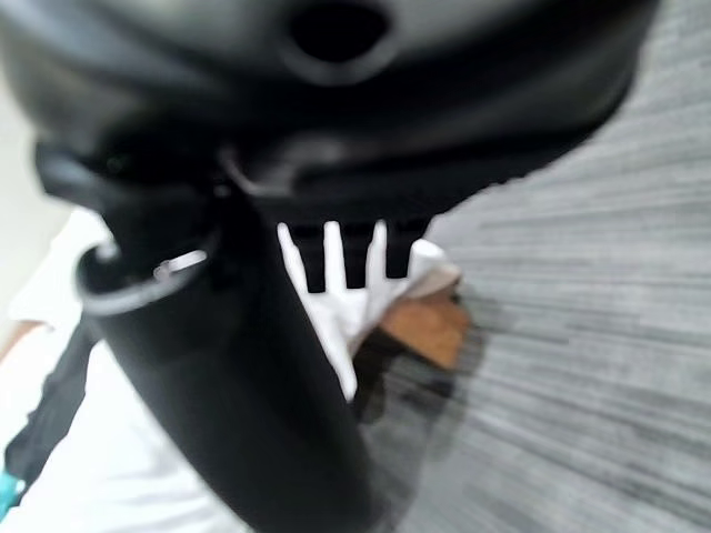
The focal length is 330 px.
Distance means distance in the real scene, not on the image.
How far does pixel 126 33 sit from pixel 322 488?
0.105 m

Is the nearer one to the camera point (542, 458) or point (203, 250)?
point (203, 250)

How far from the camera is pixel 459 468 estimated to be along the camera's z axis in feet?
2.433

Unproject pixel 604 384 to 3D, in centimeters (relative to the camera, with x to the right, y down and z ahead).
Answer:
(46.8, 20.1, 62.6)

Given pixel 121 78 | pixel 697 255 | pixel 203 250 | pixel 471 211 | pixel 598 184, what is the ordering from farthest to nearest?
pixel 471 211
pixel 598 184
pixel 697 255
pixel 203 250
pixel 121 78

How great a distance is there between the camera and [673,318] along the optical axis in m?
0.591

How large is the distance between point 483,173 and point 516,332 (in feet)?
2.732

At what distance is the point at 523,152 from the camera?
58 millimetres

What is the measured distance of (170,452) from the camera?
46.8 centimetres

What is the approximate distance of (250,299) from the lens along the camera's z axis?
2.87 inches

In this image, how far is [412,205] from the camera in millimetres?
72

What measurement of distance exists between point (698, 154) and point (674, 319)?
14.14 inches

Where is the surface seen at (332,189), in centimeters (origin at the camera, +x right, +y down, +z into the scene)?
(-0.4, -1.7, 6.5)

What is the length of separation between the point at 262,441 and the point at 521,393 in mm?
781

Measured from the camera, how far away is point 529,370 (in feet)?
2.421

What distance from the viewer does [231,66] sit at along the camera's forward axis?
1.79 inches

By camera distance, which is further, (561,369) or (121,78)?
(561,369)

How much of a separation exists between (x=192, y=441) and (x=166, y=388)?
0.016m

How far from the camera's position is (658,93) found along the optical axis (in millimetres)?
797

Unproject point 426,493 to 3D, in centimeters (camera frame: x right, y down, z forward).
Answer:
(16.5, 49.9, 77.5)

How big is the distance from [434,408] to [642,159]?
756mm

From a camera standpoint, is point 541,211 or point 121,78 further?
point 541,211

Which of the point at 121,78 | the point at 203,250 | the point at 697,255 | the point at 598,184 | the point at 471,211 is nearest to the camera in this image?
the point at 121,78
